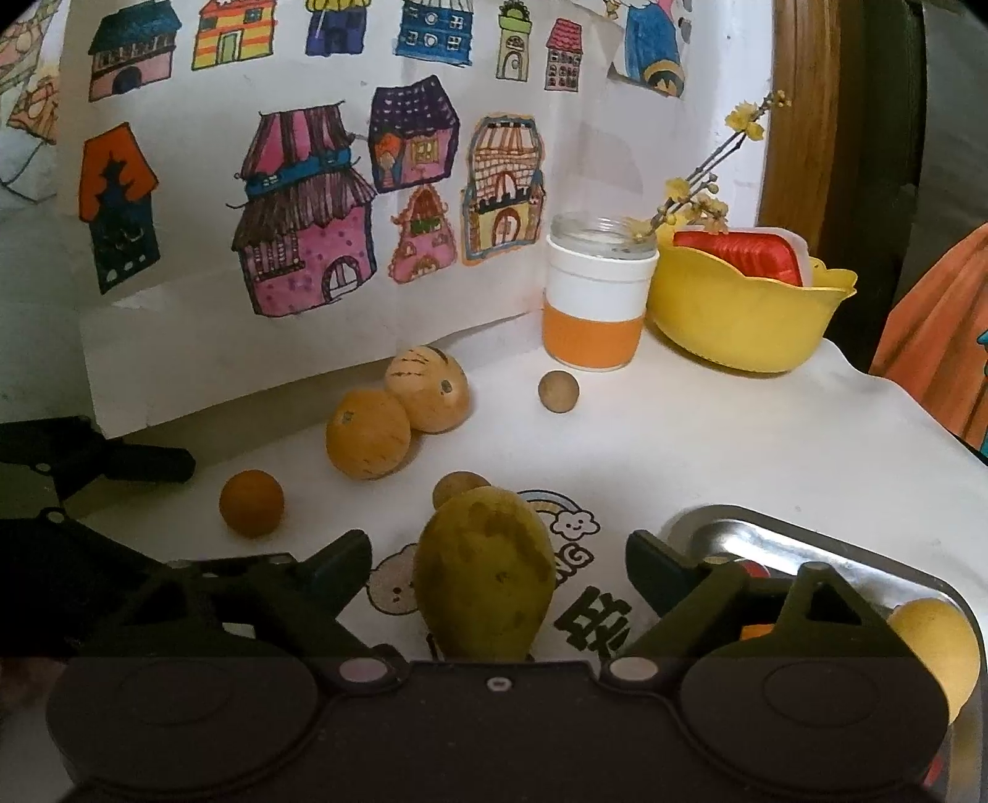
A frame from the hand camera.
How much is the width of the cup at (593, 309)? Give it in metres. Use a full sentence.
Answer: From the image, the width of the cup at (593, 309) is estimated at 0.076 m.
Of the yellow-green mango at (485, 575) and the desk at (711, 445), which lies nearer to the camera? Use a full sentence.
Answer: Of the yellow-green mango at (485, 575) and the desk at (711, 445), the one in front from the camera's view is the yellow-green mango.
what is distance between the steel tray at (779, 543) and the desk at (711, 445)
Give it in metres. Use a full sentence.
Answer: The segment joining the steel tray at (779, 543) and the desk at (711, 445) has a length of 0.095 m.
At what distance from the camera does the steel tray at (779, 543) appear? Give it in metres. Use a full sentence.
Answer: The steel tray at (779, 543) appears at a camera distance of 0.195 m.
